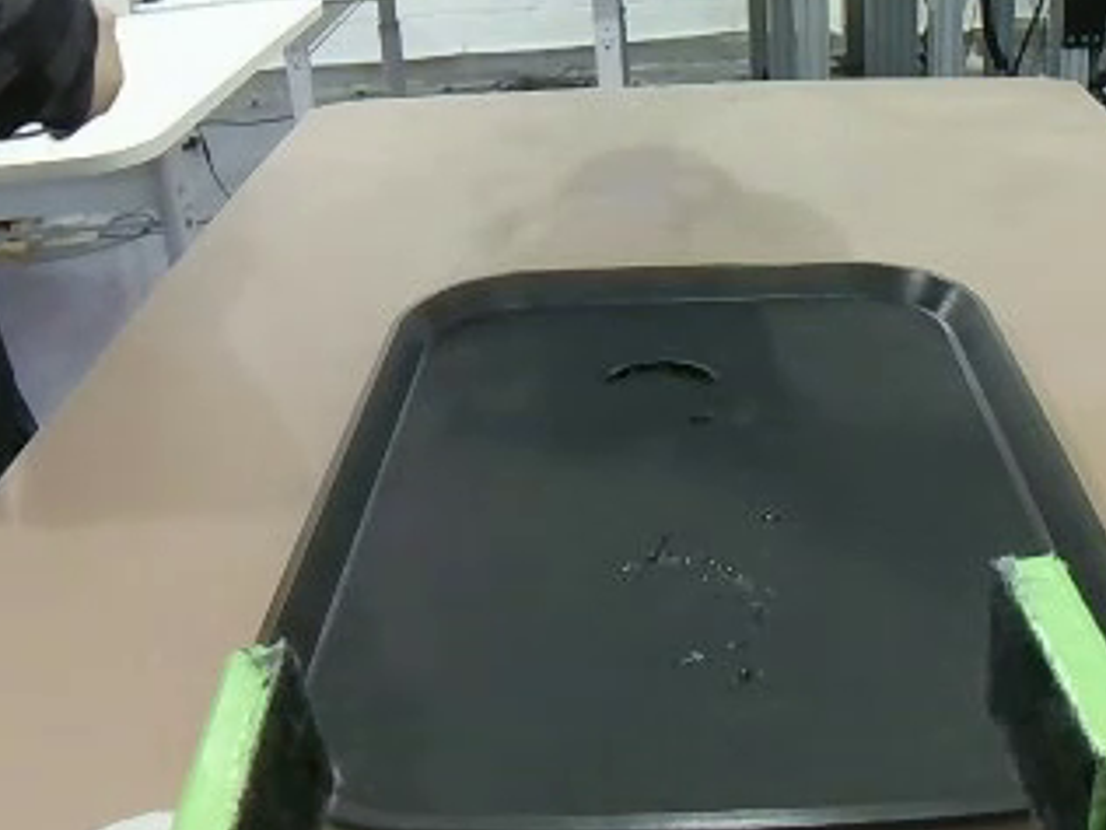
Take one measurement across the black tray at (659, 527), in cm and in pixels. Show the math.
Actual span ~ 26.6 cm
Edges: (296, 564), (1104, 536)
Span in pixels = sqrt((1104 - 296)**2 + (564 - 536)**2) = 808 px
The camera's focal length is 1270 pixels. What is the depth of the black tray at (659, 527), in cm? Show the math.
Distance = focal length * actual span / span in pixels = 1270 * 26.6 / 808 = 41.8 cm
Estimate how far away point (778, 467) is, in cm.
46.2
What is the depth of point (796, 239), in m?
0.658
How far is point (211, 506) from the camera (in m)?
0.459
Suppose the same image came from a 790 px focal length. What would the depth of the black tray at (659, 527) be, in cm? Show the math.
Distance = focal length * actual span / span in pixels = 790 * 26.6 / 808 = 26.0 cm
